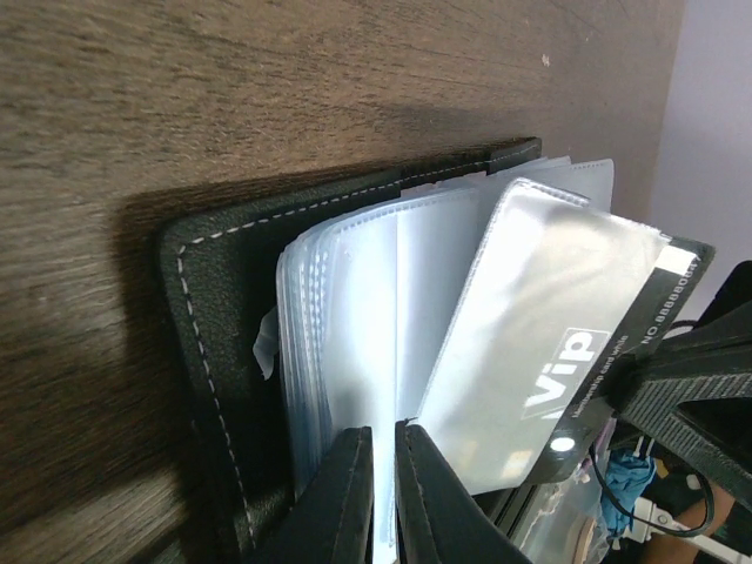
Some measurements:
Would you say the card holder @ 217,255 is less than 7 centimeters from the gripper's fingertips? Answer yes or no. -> yes
